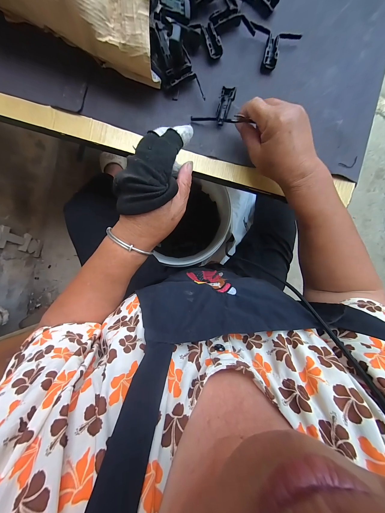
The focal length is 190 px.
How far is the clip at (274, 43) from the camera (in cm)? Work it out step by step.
Edges: (263, 26), (263, 73)
Physical span ~ 7.0 cm
Span in the image = 73 - 26 = 47 px
Distance = focal length * physical span / span in the image = 190 * 7.0 / 47 = 28.3 cm
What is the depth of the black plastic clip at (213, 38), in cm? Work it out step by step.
Edges: (208, 22), (218, 59)
Physical span ~ 5.7 cm
Span in the image = sqrt((218 - 208)**2 + (59 - 22)**2) = 38 px
Distance = focal length * physical span / span in the image = 190 * 5.7 / 38 = 28.5 cm
